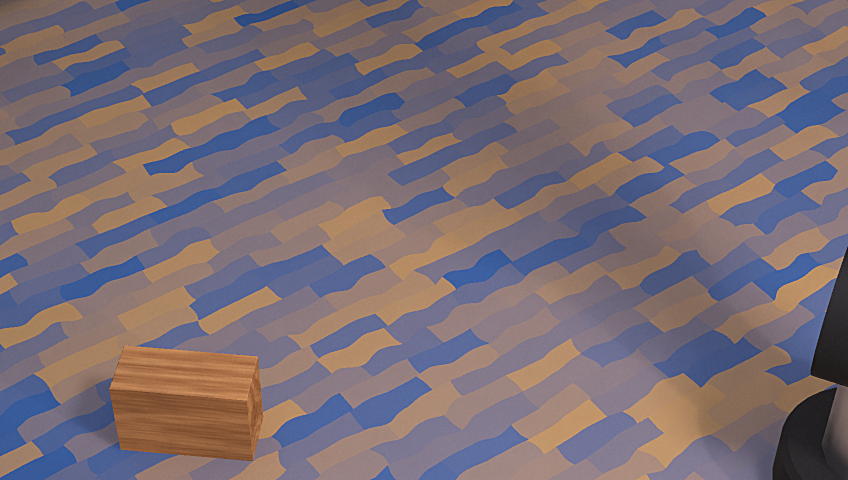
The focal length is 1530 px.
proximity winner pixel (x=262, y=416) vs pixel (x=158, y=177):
pixel (x=262, y=416)
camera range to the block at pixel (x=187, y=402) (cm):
90
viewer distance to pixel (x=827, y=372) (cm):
82
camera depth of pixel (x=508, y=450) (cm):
93
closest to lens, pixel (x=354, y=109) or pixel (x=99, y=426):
pixel (x=99, y=426)
